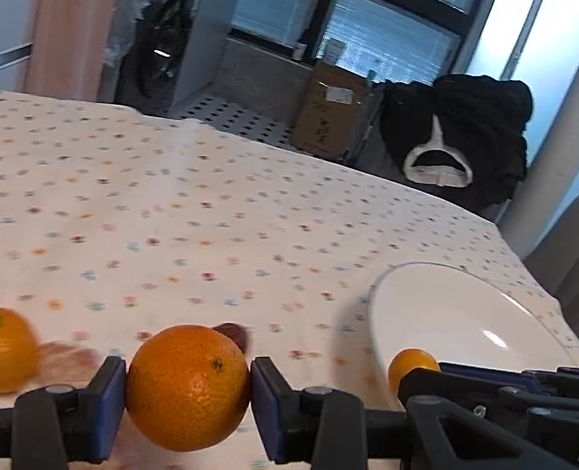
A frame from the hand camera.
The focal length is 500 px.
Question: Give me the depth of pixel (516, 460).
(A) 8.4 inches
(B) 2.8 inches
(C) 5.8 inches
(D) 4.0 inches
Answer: B

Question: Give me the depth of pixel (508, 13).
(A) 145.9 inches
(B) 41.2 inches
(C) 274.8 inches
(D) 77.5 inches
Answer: D

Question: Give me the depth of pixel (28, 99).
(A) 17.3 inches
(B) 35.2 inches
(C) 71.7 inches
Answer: A

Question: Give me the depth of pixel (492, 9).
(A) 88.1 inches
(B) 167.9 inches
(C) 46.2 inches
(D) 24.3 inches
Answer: A

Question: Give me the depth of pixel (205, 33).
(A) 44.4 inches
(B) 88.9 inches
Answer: B

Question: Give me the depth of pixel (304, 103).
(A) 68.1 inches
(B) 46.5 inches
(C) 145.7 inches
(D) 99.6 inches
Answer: D

